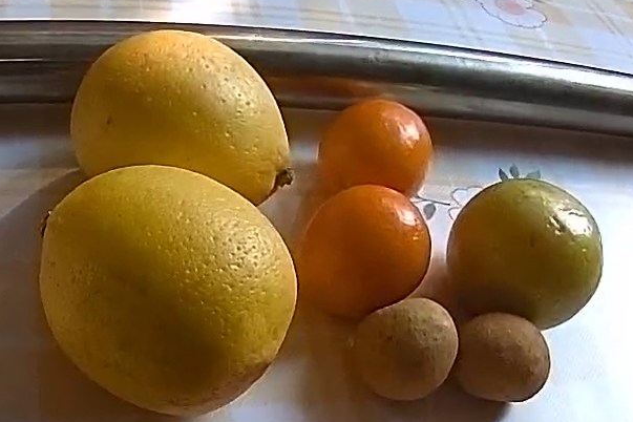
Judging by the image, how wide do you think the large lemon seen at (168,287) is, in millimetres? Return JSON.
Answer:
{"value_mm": 61}
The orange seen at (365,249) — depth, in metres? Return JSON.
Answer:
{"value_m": 0.214}
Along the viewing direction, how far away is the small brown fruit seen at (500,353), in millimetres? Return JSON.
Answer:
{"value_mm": 213}
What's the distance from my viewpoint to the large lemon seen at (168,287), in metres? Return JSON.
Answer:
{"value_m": 0.164}
